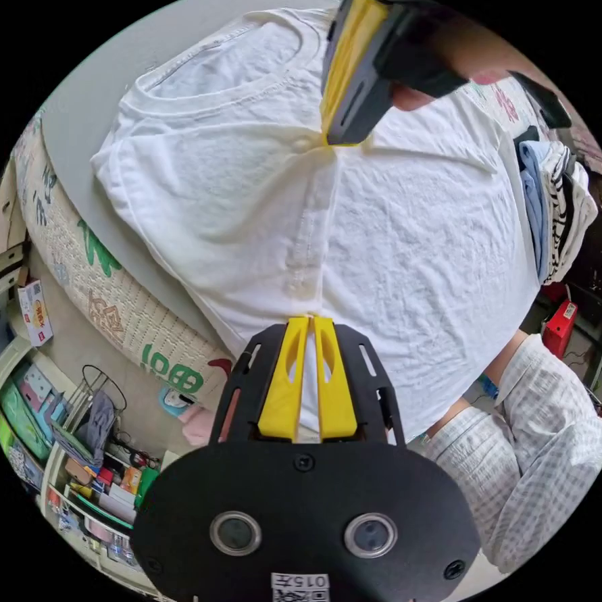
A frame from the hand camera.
<question>Measure how far point (302, 190) and point (438, 267) are from each other. I need it in centimeters. Digits only.</question>
<answer>20.1</answer>
<question>How far off is point (430, 301) from whoever took this picture, in centimeters? Digits only.</question>
<answer>23.2</answer>
<question>Distance between point (229, 217) and point (315, 457) please
I need it in centimeters. Digits only.</question>
<answer>19.6</answer>
